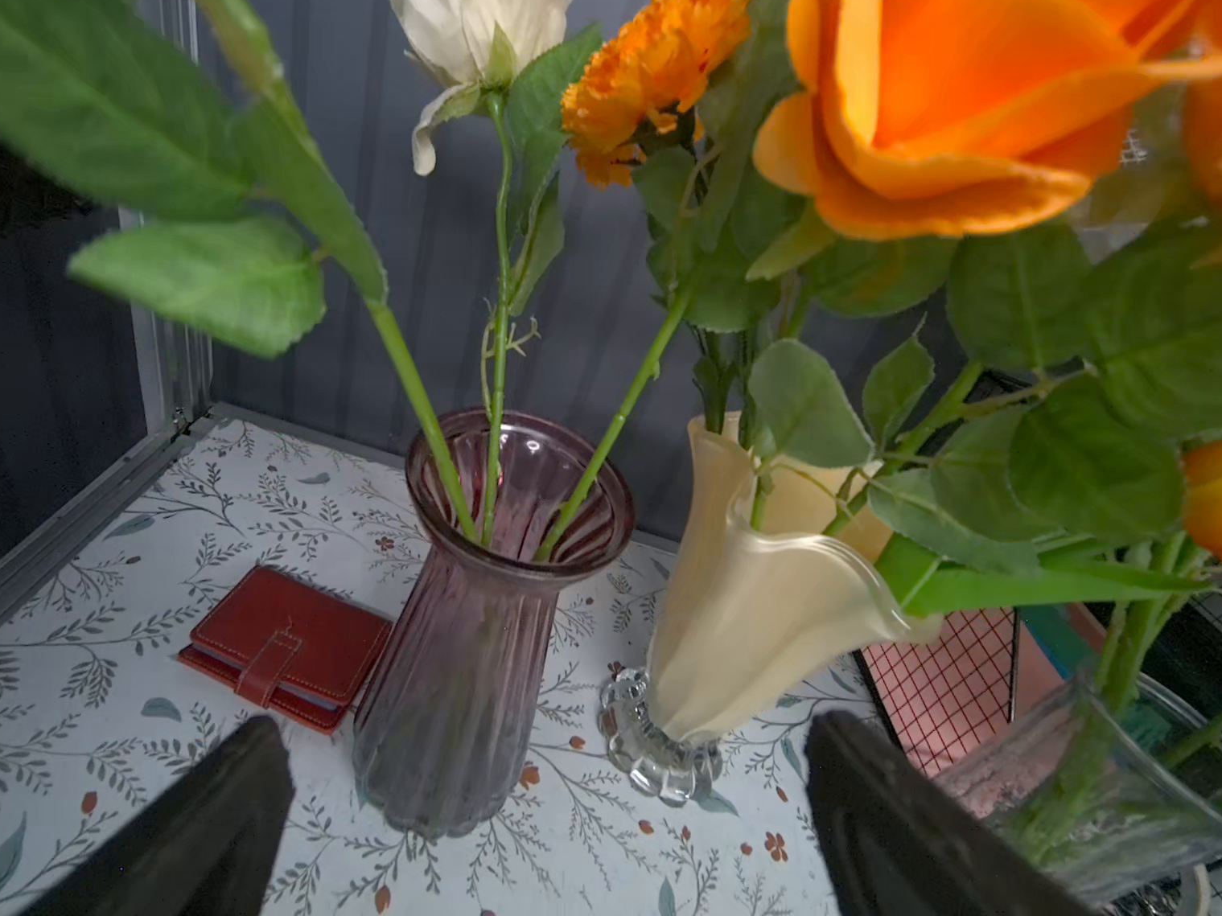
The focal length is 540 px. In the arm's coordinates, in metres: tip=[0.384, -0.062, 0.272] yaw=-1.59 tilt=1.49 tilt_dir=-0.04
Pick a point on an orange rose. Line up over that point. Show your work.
Orange rose: at (974, 69)
Where the gripper would land: below the image
Error right in the image: about 0.041 m
Error up in the image: about 0.045 m
Image right, in the arm's axes = (cos(yaw), sin(yaw)) = (cos(-1.59), sin(-1.59)) = (-0.019, -1.000)
Image up, in the arm's axes = (-sin(yaw), cos(yaw)) = (1.000, -0.019)
Move = error right * image right + error up * image up = 0.041 * (-0.019, -1.000) + 0.045 * (1.000, -0.019) = (0.044, -0.042) m
Target = tip + move = (0.384, -0.062) + (0.044, -0.042) = (0.428, -0.104) m
Length of the move = sqrt(0.044^2 + (-0.042)^2) = 0.061 m
Lined up before the move (within 0.02 m)? 0.061 >= 0.02, so no
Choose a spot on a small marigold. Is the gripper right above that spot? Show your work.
Small marigold: at (648, 73)
Where the gripper would land: below the image
Error right in the image: about 0.008 m
Error up in the image: about 0.141 m
Image right, in the arm's axes = (cos(yaw), sin(yaw)) = (cos(-1.59), sin(-1.59)) = (-0.019, -1.000)
Image up, in the arm's axes = (-sin(yaw), cos(yaw)) = (1.000, -0.019)
Move = error right * image right + error up * image up = 0.008 * (-0.019, -1.000) + 0.141 * (1.000, -0.019) = (0.141, -0.011) m
Target = tip + move = (0.384, -0.062) + (0.141, -0.011) = (0.525, -0.073) m
Length of the move = sqrt(0.141^2 + (-0.011)^2) = 0.141 m
Lined up (within 0.02 m)? 0.141 >= 0.02, so no
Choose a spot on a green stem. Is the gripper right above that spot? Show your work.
Green stem: at (680, 307)
Where the gripper would land: below the image
Error right in the image: about 0.038 m
Error up in the image: about 0.122 m
Image right, in the arm's axes = (cos(yaw), sin(yaw)) = (cos(-1.59), sin(-1.59)) = (-0.019, -1.000)
Image up, in the arm's axes = (-sin(yaw), cos(yaw)) = (1.000, -0.019)
Move = error right * image right + error up * image up = 0.038 * (-0.019, -1.000) + 0.122 * (1.000, -0.019) = (0.121, -0.040) m
Target = tip + move = (0.384, -0.062) + (0.121, -0.040) = (0.505, -0.102) m
Length of the move = sqrt(0.121^2 + (-0.040)^2) = 0.127 m
Lined up (within 0.02 m)? 0.127 >= 0.02, so no
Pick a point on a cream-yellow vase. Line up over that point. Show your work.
Cream-yellow vase: at (776, 599)
Where the gripper would land: below the image
Error right in the image: about 0.131 m
Error up in the image: about 0.122 m
Image right, in the arm's axes = (cos(yaw), sin(yaw)) = (cos(-1.59), sin(-1.59)) = (-0.019, -1.000)
Image up, in the arm's axes = (-sin(yaw), cos(yaw)) = (1.000, -0.019)
Move = error right * image right + error up * image up = 0.131 * (-0.019, -1.000) + 0.122 * (1.000, -0.019) = (0.120, -0.133) m
Target = tip + move = (0.384, -0.062) + (0.120, -0.133) = (0.504, -0.195) m
Length of the move = sqrt(0.120^2 + (-0.133)^2) = 0.179 m
Lined up before the move (within 0.02 m)? 0.179 >= 0.02, so no
